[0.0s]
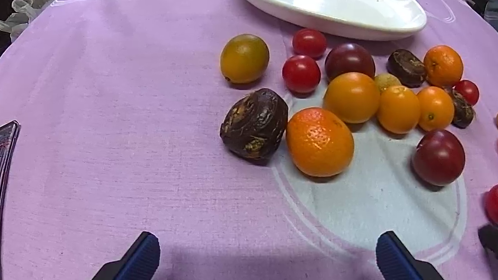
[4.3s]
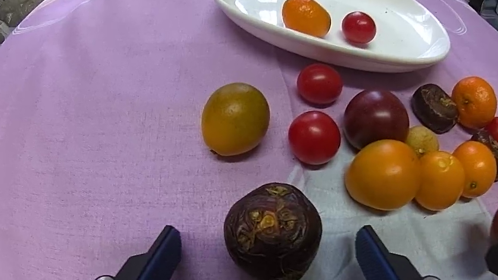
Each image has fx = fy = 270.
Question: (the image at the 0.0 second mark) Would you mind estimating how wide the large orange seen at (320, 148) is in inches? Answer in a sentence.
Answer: The physical width of the large orange seen at (320, 148) comes out to 1.5 inches.

